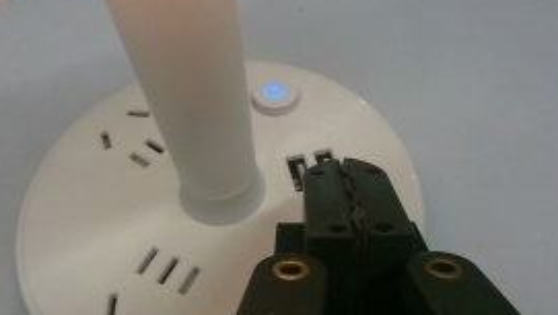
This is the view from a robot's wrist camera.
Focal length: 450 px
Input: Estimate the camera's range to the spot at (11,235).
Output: 15.9 cm.
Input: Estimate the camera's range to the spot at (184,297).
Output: 11.2 cm.
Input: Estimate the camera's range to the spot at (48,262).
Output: 11.8 cm.
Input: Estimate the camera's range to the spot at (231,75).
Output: 9.0 cm.
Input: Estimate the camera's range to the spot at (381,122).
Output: 14.6 cm.
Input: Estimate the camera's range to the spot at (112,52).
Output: 21.8 cm.
